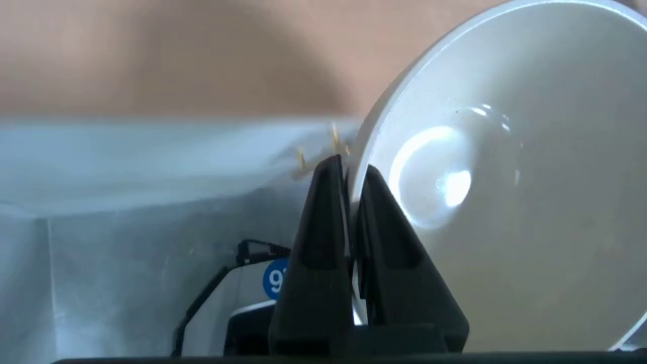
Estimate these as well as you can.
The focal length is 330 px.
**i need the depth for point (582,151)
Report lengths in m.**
Somewhere near 0.157m.

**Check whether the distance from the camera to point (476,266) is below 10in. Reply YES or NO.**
YES

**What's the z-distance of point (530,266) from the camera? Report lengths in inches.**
Its depth is about 6.5in.

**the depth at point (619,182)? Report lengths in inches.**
I'd say 5.9in.

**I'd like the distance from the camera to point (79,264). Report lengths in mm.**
Looks like 754mm.

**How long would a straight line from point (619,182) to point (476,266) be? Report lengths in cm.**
It comes to 7.4cm.

